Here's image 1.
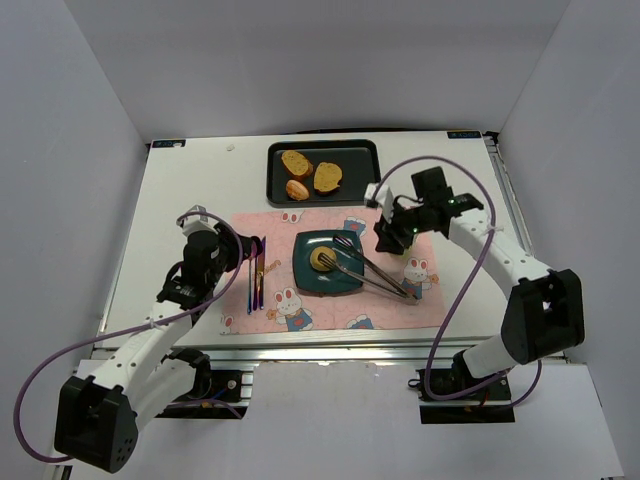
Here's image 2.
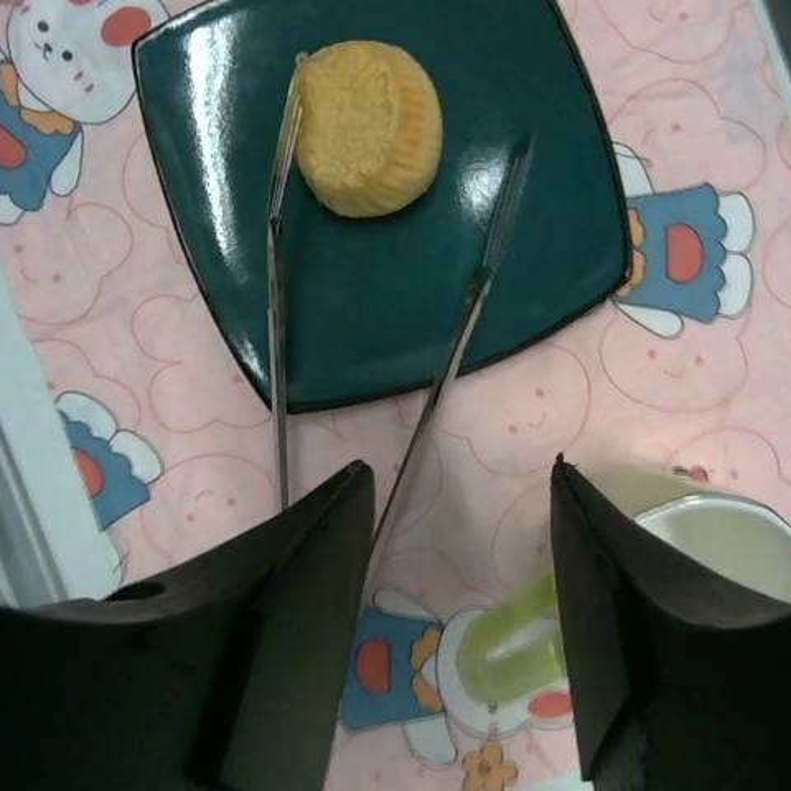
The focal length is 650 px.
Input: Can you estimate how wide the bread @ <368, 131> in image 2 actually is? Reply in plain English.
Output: I'd say 5.5 cm.
